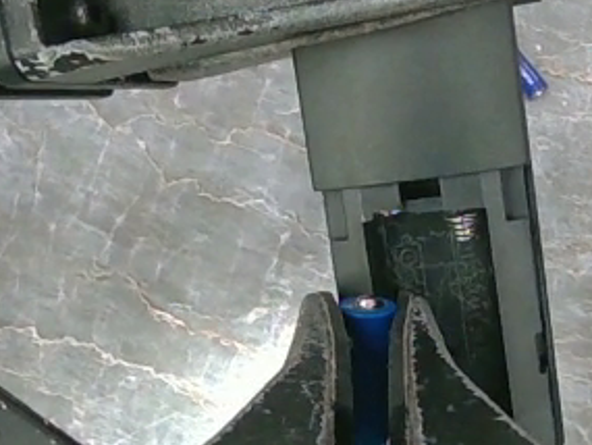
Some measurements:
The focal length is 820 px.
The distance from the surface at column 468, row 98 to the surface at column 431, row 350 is 4.3 cm.
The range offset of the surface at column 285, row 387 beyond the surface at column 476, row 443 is 2.0 cm.
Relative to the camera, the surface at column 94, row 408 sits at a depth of 35.9 cm.
